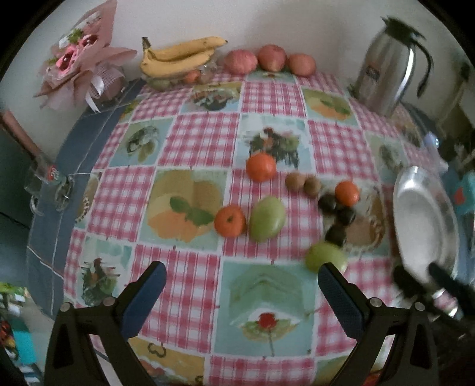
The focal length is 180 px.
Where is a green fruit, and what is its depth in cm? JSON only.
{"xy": [267, 215], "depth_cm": 19.3}
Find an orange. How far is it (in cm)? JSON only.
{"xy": [261, 165], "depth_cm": 21.7}
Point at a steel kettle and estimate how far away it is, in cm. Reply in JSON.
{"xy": [375, 86], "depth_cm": 25.5}
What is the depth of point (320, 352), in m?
0.152
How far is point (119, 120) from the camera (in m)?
0.324
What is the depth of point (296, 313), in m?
0.179
